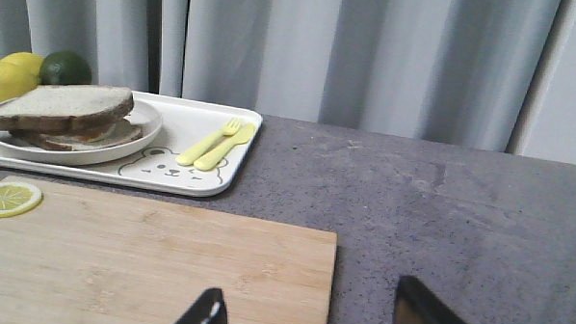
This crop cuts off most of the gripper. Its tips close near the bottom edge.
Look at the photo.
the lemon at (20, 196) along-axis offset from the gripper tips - 11.9 in
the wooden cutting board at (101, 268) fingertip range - 11.7 in
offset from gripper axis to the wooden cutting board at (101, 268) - Left 6.3 in; down 4.6 in
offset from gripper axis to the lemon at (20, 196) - Left 10.3 in; down 3.5 in
